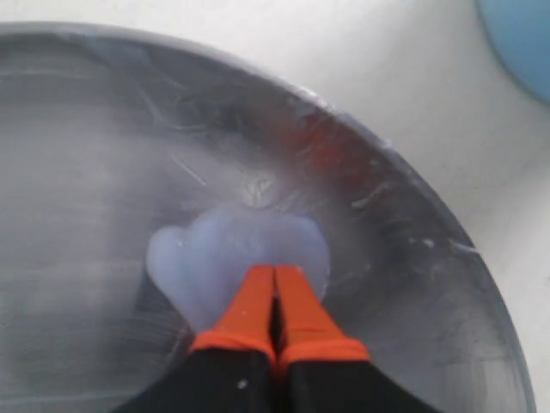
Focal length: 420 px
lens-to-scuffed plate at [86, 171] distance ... 11.6 cm
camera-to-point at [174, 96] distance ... 11.5 cm
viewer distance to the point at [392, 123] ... 13.4 cm
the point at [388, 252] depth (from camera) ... 12.7 cm
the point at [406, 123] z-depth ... 13.5 cm
